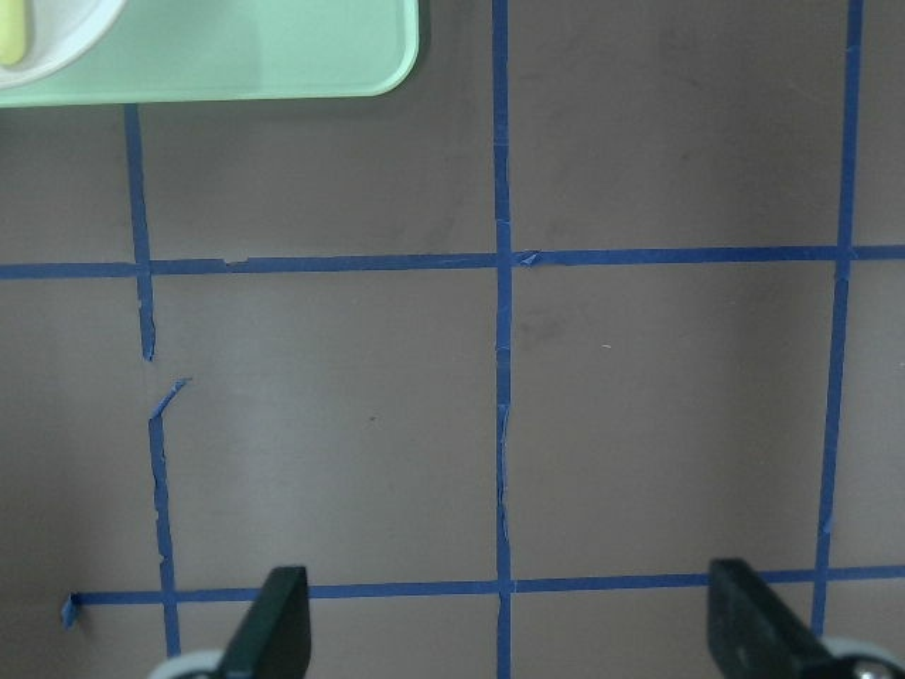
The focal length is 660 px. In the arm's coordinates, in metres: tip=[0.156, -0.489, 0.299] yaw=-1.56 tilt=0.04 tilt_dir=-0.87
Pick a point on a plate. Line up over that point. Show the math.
Plate: pixel (64, 27)
Spot straight below the gripper: (461, 390)
Gap right in the picture ≈ -0.248 m
Gap up in the picture ≈ 0.245 m
Picture right, in the arm's axes = (cos(yaw), sin(yaw)) = (cos(-1.56), sin(-1.56)) = (0.011, -1.000)
Picture up, in the arm's axes = (-sin(yaw), cos(yaw)) = (1.000, 0.011)
Move = gap right × picture right + gap up × picture up = -0.248 × (0.011, -1.000) + 0.245 × (1.000, 0.011) = (0.242, 0.251) m
Goal = tip + move = (0.156, -0.489) + (0.242, 0.251) = (0.398, -0.238) m
Distance to move = √(0.242² + 0.251²) = 0.349 m
Already lined up (within 0.02 m)? 0.349 ≥ 0.02, so no
